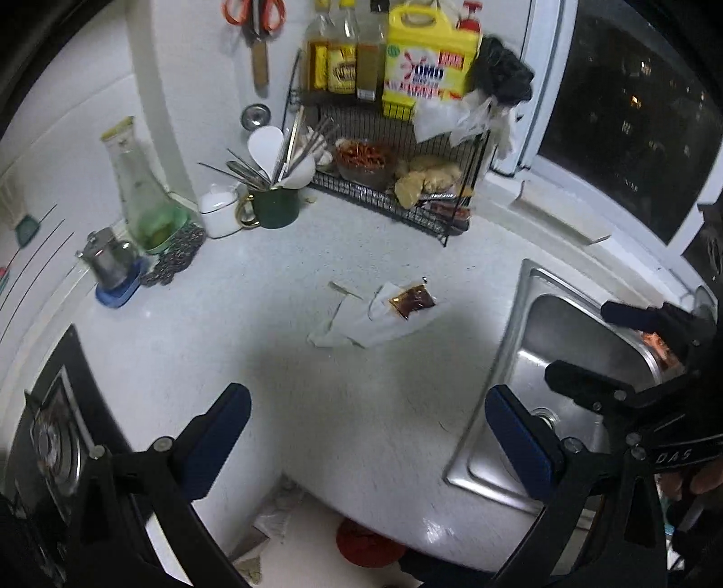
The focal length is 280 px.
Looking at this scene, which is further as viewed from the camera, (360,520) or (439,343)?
(439,343)

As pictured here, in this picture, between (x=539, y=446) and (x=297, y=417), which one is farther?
(x=297, y=417)

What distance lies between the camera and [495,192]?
1.508 feet

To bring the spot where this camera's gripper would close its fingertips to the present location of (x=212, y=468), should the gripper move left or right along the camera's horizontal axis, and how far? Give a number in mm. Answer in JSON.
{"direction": "left", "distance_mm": 50}

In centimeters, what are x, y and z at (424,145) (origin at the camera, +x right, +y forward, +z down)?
(10.9, 43.8, -29.4)

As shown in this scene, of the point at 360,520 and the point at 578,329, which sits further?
the point at 578,329

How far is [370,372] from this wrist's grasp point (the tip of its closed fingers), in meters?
0.190

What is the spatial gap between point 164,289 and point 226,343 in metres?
0.175

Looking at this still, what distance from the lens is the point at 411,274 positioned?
0.403 m

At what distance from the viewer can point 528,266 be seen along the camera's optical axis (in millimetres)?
426

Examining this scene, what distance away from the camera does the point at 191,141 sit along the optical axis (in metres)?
0.335

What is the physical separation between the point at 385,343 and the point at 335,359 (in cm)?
6.6

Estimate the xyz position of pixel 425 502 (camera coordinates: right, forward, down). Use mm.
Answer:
(63, 229, 209)

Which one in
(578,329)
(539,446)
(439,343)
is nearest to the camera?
(539,446)

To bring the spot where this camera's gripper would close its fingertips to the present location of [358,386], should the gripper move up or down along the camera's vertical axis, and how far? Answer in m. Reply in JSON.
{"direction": "down", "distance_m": 0.059}

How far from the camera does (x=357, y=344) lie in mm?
335

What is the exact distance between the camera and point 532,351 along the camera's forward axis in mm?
515

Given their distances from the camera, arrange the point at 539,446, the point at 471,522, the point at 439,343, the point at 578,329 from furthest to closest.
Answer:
the point at 578,329 → the point at 439,343 → the point at 471,522 → the point at 539,446

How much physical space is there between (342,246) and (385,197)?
0.116 metres

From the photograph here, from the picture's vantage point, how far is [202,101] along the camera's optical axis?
299mm

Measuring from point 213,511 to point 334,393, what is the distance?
0.681 feet

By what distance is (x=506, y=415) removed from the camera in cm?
8.4

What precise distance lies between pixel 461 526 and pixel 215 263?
505mm

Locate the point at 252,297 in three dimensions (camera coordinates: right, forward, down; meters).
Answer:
(-0.162, 0.367, -0.010)

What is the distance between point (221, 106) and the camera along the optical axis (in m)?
0.335

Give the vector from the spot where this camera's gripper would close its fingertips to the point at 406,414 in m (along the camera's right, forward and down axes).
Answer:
(0.046, 0.156, 0.089)

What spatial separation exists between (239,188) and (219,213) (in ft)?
0.178
